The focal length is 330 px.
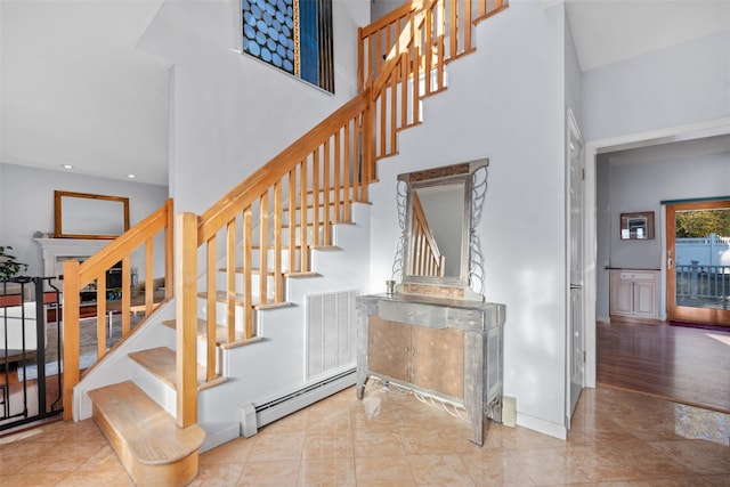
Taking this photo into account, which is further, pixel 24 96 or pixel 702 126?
pixel 24 96

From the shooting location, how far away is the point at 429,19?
9.22 feet

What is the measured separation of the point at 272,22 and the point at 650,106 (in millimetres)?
3448

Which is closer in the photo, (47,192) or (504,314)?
(504,314)

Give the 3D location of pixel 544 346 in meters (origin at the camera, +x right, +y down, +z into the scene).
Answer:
(1.17, 0.67, 2.15)

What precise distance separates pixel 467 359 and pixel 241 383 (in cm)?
140

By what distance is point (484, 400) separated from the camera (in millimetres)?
2012

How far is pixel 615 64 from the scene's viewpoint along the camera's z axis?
2654mm

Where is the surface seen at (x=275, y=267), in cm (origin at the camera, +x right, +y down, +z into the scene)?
(-61, 16, 227)

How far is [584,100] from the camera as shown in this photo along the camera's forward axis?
2805mm

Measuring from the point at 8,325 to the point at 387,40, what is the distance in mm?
4691

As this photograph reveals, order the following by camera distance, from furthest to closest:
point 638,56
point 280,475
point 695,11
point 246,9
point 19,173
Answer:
1. point 19,173
2. point 246,9
3. point 638,56
4. point 695,11
5. point 280,475

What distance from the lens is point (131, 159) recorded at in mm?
5438

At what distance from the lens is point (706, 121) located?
2.33m

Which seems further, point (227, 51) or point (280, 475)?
point (227, 51)

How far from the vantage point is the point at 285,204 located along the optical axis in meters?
3.49

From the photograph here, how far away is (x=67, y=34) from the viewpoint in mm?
2410

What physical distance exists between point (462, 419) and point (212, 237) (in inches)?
80.0

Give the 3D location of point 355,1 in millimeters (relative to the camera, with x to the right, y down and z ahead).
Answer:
(-122, -3054, 4176)

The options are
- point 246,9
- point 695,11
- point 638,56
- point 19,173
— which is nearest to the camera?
point 695,11

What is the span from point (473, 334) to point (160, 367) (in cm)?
202

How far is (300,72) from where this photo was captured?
3.63 metres

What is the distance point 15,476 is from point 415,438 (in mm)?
2120
